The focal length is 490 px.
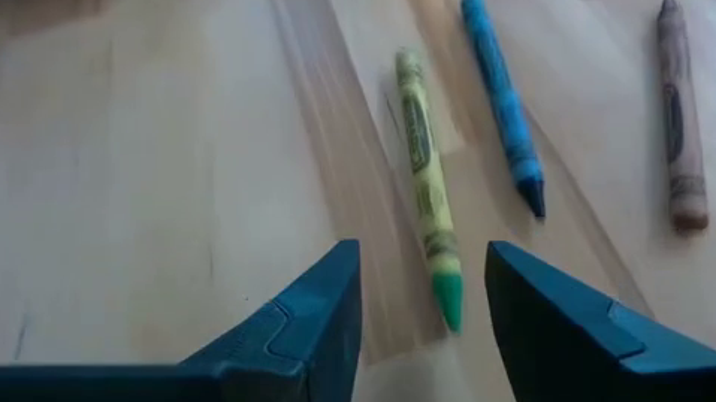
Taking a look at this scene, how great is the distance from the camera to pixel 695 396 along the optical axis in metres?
0.046

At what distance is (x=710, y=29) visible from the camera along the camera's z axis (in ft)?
0.455

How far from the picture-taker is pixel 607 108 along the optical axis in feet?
0.428

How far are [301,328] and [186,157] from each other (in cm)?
9.1

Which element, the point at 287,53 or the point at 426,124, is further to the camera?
the point at 287,53

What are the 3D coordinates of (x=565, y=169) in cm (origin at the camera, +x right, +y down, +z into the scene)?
(5.4, -0.8, 12.3)

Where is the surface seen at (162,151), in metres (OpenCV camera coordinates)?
(-0.057, -0.015, 0.145)

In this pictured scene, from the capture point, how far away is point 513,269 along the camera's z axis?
89 millimetres

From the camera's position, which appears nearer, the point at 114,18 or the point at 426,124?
the point at 426,124

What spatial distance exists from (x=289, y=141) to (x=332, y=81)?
2.5 centimetres

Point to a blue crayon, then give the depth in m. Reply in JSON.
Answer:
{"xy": [501, 105], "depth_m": 0.130}

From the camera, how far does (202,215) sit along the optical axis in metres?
0.132

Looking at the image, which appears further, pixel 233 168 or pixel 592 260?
pixel 233 168

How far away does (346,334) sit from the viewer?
0.269 ft

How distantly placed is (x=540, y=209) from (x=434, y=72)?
0.055m

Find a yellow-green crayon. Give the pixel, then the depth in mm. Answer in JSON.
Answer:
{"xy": [425, 187], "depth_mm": 121}

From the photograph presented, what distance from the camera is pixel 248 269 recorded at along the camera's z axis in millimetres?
123

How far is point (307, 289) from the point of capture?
0.263 feet

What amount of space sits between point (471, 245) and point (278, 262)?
47 millimetres

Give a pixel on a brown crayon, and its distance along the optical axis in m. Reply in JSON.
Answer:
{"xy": [679, 112], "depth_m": 0.121}
